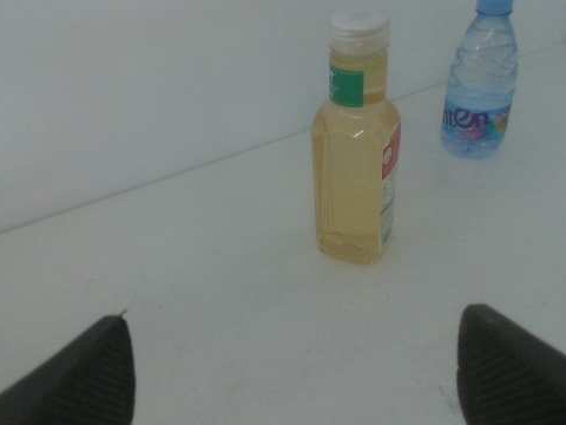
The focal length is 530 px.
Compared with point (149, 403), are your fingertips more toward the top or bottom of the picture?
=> Top.
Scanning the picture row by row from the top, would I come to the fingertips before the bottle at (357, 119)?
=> No.
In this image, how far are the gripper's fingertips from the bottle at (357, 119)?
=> About 27.4 cm.
